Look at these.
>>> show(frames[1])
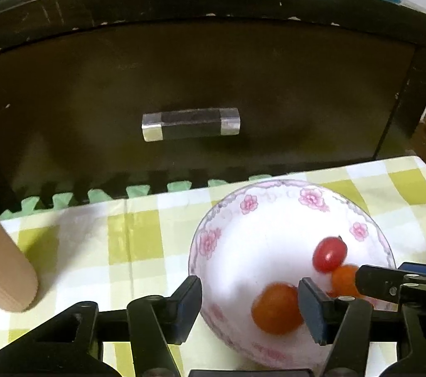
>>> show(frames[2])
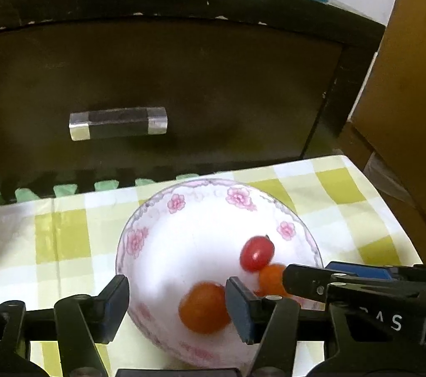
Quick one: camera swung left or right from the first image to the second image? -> Right
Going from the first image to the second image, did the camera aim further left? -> No
